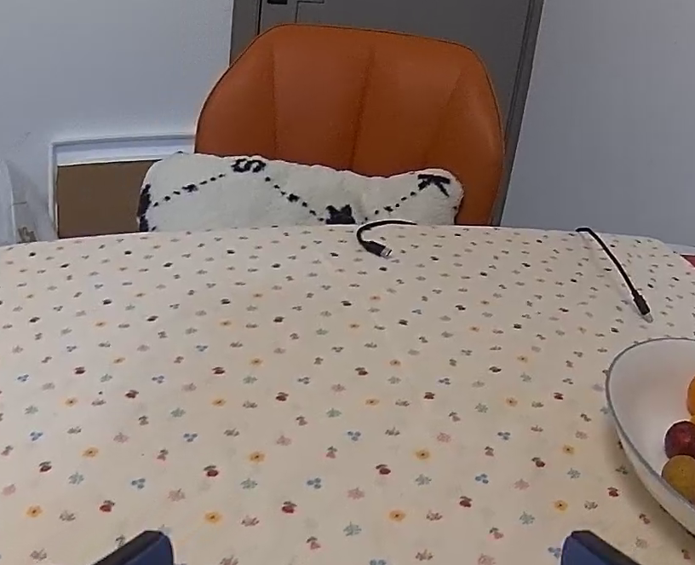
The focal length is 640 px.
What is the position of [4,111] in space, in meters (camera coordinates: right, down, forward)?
(-0.927, -0.501, 1.510)

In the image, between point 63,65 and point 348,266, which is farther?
point 63,65

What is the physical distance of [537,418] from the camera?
1.200 ft

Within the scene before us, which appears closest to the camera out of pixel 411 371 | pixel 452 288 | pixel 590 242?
pixel 411 371

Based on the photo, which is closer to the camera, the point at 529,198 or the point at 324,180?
the point at 324,180

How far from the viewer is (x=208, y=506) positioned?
0.924ft

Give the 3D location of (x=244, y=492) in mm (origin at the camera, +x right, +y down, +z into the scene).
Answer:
(-51, 100, 292)

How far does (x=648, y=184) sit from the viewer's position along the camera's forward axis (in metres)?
1.35

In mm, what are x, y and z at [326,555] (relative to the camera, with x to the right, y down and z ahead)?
(-10, 120, 263)

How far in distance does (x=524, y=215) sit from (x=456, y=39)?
0.57 metres

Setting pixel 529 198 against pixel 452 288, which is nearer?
pixel 452 288

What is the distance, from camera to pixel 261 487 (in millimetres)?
297

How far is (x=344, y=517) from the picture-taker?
284 millimetres

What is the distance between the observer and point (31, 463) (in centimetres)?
29.1

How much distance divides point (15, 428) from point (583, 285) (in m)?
0.47

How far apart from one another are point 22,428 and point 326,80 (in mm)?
798

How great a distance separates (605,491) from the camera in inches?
12.30

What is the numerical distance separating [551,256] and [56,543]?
1.643 ft

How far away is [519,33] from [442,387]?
1.67 metres

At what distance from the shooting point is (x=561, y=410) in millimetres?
375

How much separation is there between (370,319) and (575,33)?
147.0 centimetres

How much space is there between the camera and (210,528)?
0.883ft

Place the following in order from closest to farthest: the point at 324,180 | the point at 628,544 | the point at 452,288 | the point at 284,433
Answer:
the point at 628,544 → the point at 284,433 → the point at 452,288 → the point at 324,180
